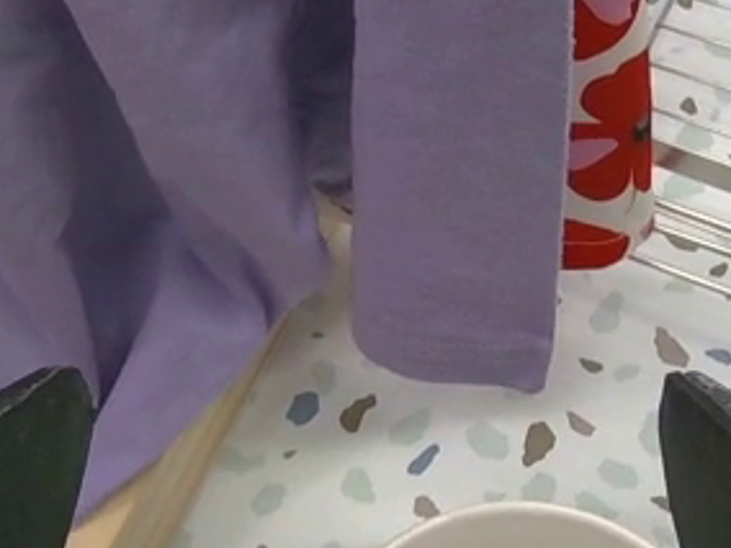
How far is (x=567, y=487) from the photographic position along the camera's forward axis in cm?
39.1

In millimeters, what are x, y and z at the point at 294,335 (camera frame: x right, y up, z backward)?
(-30, -26, -435)

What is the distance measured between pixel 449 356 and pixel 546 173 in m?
0.082

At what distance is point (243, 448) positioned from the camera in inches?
15.99

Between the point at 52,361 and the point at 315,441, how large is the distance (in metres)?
0.114

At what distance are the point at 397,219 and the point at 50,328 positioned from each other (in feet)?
0.443

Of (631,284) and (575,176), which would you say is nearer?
(575,176)

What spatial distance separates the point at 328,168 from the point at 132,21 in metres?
0.080

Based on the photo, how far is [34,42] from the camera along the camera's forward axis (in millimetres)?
257

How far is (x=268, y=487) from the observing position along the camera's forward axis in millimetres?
396

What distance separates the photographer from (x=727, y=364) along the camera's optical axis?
1.374ft

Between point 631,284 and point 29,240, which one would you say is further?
point 631,284

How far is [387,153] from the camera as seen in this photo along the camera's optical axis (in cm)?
24.1

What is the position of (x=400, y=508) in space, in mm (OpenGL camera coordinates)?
(14, -90, -390)

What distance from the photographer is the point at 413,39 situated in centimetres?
20.8

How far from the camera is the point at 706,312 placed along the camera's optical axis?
434mm

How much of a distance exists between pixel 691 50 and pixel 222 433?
1.057 feet

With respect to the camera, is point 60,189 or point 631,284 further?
point 631,284

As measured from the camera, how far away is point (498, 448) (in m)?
0.401

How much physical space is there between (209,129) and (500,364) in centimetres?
10.6

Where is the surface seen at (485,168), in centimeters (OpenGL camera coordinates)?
(2.8, 2.4, -22.9)
